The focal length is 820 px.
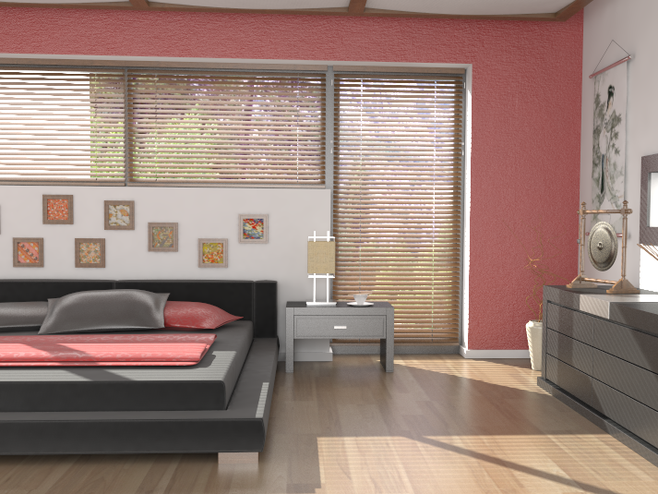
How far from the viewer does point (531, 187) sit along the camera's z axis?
5838 mm

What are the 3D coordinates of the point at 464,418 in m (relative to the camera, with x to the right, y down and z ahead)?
(0.68, 0.85, 4.03)

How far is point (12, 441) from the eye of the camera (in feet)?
10.6

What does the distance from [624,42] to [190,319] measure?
10.4ft

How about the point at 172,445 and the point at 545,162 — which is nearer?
the point at 172,445

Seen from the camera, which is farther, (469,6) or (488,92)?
(488,92)

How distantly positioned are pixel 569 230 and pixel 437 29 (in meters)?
1.72

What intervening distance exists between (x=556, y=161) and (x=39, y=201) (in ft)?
11.9

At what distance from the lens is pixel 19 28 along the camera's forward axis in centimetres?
568

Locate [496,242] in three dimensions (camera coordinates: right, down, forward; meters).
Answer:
(1.20, -0.03, 5.84)

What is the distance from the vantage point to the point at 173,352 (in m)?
3.83

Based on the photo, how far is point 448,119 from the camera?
6044mm

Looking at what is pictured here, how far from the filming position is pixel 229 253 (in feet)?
18.6

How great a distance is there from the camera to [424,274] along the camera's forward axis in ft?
19.7

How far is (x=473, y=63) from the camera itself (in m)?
5.80

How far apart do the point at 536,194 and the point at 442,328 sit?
47.3 inches

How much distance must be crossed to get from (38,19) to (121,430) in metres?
3.53

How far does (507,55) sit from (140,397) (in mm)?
3731

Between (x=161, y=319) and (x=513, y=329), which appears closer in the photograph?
(x=161, y=319)

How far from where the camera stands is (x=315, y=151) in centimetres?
597

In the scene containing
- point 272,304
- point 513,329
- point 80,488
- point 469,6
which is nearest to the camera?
point 80,488

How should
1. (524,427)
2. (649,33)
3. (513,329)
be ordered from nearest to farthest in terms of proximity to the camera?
(524,427), (649,33), (513,329)

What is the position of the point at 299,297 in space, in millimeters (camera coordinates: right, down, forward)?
(-204, 354, 5704)
